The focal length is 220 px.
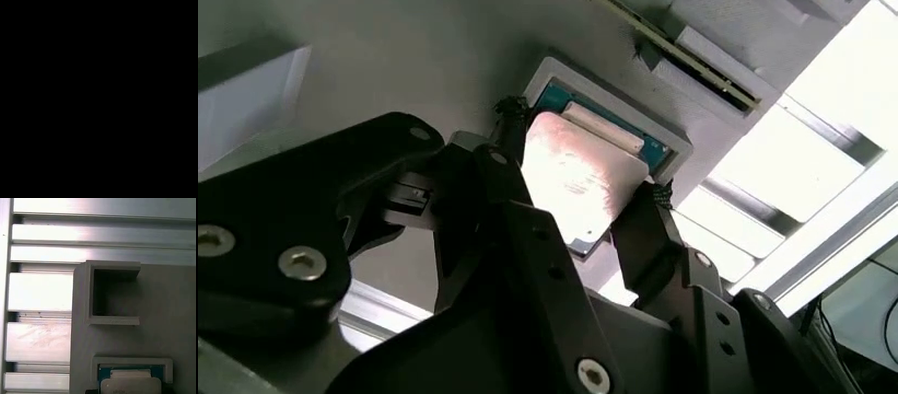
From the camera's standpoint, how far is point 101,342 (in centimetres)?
16.3

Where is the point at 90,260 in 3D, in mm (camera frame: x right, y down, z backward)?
(-4, -22, -134)

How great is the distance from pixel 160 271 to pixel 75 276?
0.220 feet

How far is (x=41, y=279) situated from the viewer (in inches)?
7.05

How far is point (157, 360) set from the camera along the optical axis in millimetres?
149

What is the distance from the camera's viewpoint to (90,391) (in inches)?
5.57

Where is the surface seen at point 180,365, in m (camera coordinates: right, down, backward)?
(0.063, 0.054, -0.158)

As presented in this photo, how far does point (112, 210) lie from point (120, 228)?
0.02 m

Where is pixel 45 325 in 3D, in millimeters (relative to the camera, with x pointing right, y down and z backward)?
(-42, 24, -175)

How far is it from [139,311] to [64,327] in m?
0.06

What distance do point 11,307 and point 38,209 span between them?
0.08m

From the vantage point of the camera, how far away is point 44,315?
177 millimetres

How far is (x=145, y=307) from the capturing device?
16.4 cm

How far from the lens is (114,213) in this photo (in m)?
0.18

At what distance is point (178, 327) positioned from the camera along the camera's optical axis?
0.16m

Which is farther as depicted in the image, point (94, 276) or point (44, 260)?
point (44, 260)

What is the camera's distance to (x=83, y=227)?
182mm

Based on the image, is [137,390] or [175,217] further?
[175,217]

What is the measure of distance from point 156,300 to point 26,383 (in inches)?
4.81

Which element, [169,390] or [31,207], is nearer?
[169,390]

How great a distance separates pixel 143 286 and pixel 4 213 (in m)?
0.13
